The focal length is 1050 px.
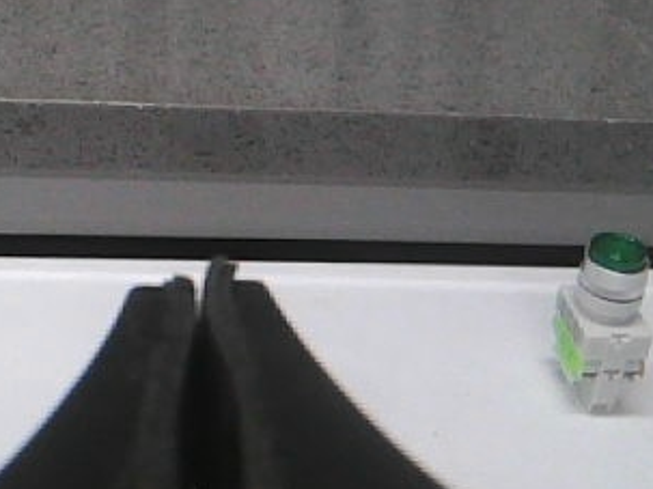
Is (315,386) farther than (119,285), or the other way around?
(119,285)

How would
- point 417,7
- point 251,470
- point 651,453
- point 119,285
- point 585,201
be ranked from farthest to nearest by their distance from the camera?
1. point 417,7
2. point 585,201
3. point 119,285
4. point 651,453
5. point 251,470

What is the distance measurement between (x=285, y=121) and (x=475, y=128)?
0.095 metres

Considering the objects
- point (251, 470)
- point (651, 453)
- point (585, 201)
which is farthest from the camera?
point (585, 201)

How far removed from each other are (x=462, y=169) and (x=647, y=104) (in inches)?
3.99

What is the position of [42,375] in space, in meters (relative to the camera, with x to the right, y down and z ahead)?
(-0.129, 0.060, 0.481)

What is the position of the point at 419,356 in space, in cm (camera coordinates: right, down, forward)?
(4.3, 5.3, 52.7)

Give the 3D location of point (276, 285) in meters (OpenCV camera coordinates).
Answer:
(-0.026, 0.021, 0.559)

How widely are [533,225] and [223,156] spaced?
0.180m

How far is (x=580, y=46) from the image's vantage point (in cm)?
62.0

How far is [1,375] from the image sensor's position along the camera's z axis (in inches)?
18.78

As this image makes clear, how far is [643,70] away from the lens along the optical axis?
601mm

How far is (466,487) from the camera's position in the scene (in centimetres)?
46.3

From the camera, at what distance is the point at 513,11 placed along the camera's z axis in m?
0.659

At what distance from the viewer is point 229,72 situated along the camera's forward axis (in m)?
0.547

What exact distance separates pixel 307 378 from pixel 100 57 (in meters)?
0.476

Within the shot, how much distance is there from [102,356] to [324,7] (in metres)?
0.557

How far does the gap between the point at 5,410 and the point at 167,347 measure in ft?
1.251

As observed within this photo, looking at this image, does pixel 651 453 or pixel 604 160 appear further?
pixel 604 160

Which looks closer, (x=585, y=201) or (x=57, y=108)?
(x=57, y=108)

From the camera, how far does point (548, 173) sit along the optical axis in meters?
0.558

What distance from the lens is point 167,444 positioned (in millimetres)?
88

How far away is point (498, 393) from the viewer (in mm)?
513
